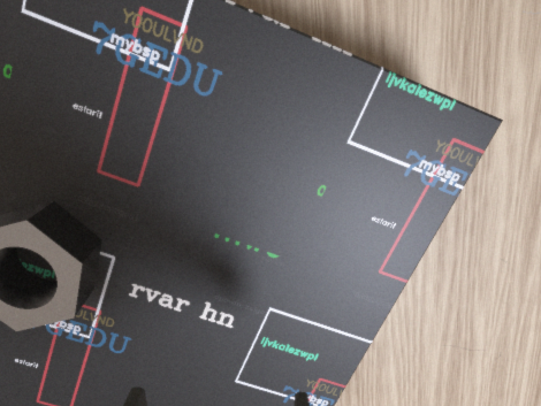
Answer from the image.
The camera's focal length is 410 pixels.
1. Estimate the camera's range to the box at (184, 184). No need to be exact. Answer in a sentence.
Relative to the camera, the box at (184, 184) sits at a depth of 0.12 m.
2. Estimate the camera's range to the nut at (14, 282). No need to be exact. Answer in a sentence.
Relative to the camera, the nut at (14, 282) sits at a depth of 0.12 m.
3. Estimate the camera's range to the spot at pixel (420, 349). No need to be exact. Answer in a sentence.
Relative to the camera, the spot at pixel (420, 349) sits at a depth of 0.21 m.
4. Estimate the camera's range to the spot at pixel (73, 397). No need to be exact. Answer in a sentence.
Relative to the camera, the spot at pixel (73, 397) sits at a depth of 0.15 m.
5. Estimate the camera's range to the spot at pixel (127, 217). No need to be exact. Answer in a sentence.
Relative to the camera, the spot at pixel (127, 217) sits at a depth of 0.13 m.
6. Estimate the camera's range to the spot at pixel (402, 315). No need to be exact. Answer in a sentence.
Relative to the camera, the spot at pixel (402, 315) sits at a depth of 0.20 m.
